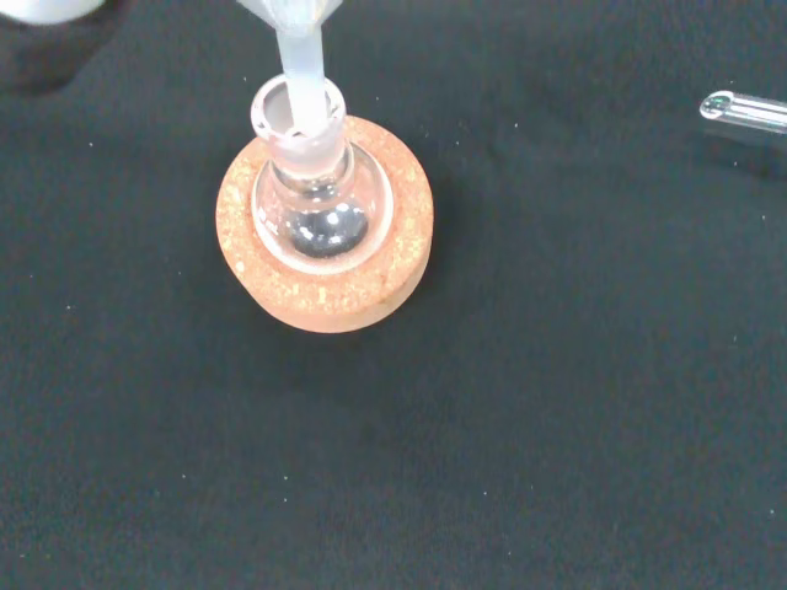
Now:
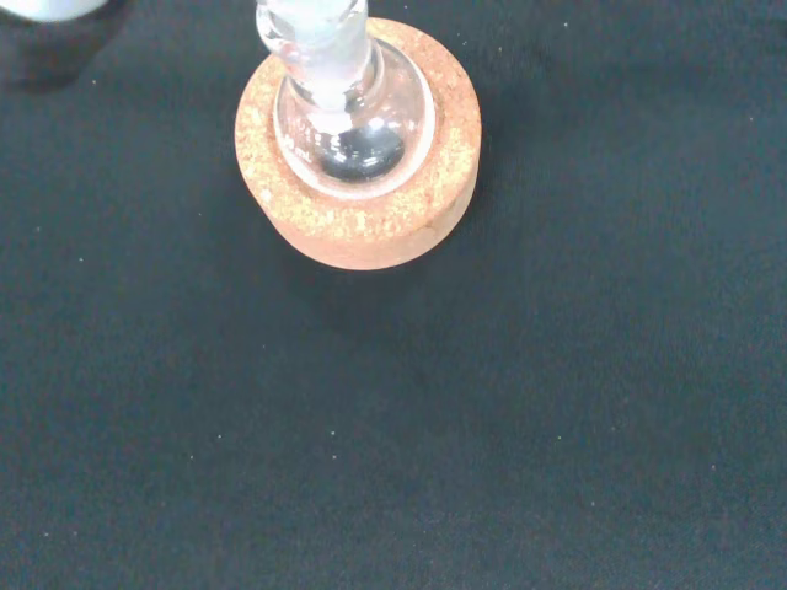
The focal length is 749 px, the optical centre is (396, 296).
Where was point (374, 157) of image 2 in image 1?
[339, 239]
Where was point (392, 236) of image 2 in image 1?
[349, 311]
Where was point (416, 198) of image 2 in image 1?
[372, 278]
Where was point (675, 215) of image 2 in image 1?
[599, 302]
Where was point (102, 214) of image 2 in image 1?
[92, 267]
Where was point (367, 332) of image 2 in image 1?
[323, 389]
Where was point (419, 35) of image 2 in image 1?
[385, 133]
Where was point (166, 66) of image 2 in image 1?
[159, 136]
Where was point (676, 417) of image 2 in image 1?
[587, 481]
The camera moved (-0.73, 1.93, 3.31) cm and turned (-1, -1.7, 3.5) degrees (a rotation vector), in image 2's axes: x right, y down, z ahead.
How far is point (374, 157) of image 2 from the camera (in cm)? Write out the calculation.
Match in image 1: (339, 239)
Lens distortion: small
Corrected for the turn = (339, 239) rotated by (1, 1.7, -3.5) degrees = (357, 229)
Parallax in y = 229 − 157 = 72 px
Pixels from centre = 229 − 296 = -67 px
Depth = (focal length × move down − pixels from centre × move ahead) ÷ parallax = (749 × 1.93 − (-67) × 3.31) ÷ 72 = (1445.57 − (-221.77)) ÷ 72 = 1667.34 ÷ 72 = 23.2 cm
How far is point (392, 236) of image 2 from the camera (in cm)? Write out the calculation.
Match in image 1: (349, 311)
Lens distortion: small
Corrected for the turn = (349, 311) rotated by (1, 1.7, -3.5) degrees = (372, 300)
Parallax in y = 300 − 236 = 64 px
Pixels from centre = 300 − 296 = 4 px
Depth = (focal length × move down − pixels from centre × move ahead) ÷ parallax = (749 × 1.93 − 4 × 3.31) ÷ 64 = (1445.57 − 13.24) ÷ 64 = 1432.33 ÷ 64 = 22.4 cm
